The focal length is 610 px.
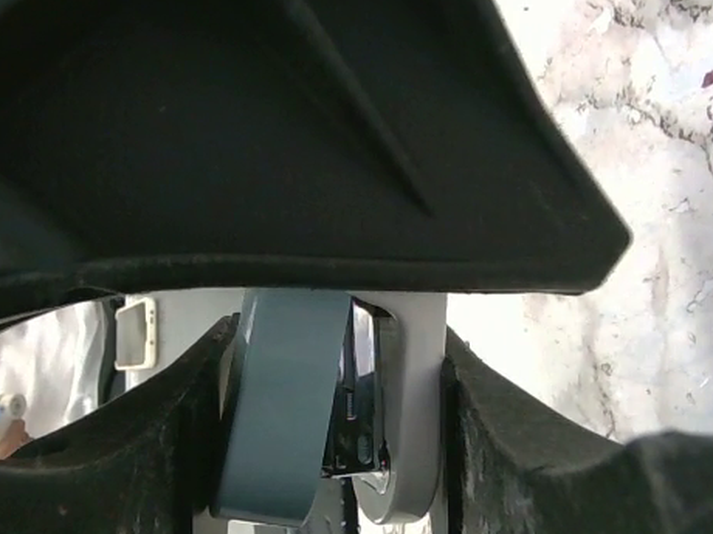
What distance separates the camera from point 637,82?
183 mm

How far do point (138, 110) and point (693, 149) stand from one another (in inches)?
6.18

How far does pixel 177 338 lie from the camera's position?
0.621 meters

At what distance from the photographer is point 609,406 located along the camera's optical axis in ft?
0.625

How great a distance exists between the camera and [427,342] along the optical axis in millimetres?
104

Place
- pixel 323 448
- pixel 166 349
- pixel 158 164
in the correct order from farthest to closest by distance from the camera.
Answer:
pixel 166 349 > pixel 323 448 > pixel 158 164

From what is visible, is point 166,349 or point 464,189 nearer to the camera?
point 464,189

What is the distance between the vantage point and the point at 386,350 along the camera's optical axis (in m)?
0.106

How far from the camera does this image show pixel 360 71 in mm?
75

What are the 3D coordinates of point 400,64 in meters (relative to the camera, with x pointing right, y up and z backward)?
(0.006, 0.026, -0.077)

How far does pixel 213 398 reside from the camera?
0.339 feet

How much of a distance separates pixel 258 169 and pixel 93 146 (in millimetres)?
18

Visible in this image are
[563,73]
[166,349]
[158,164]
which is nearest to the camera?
[158,164]

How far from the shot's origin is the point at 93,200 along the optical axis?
0.063m

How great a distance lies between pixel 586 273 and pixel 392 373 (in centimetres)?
3.5

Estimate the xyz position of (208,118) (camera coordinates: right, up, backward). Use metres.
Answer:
(-0.017, 0.017, -0.070)

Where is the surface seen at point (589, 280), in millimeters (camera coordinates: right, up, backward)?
(34, -2, -89)

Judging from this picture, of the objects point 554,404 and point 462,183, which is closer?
point 462,183

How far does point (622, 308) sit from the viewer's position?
187mm

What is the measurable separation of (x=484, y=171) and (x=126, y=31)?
1.87 inches

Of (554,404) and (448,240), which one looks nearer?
(448,240)

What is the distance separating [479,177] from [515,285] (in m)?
0.016

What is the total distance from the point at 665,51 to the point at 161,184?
165 mm
